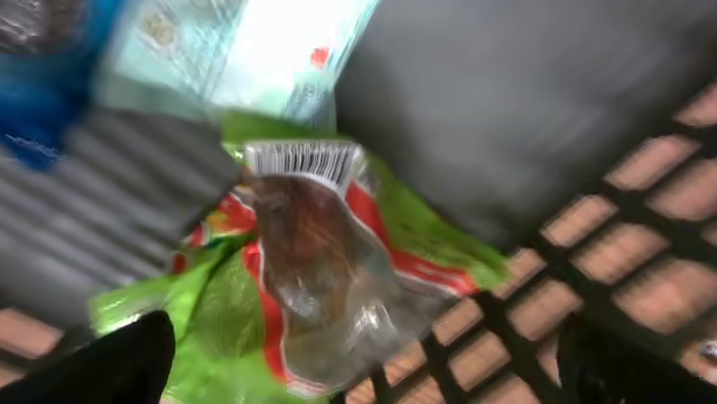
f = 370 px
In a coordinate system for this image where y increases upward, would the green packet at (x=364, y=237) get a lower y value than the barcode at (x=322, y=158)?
Yes.
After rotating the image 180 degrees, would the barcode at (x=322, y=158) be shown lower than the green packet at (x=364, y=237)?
Yes.
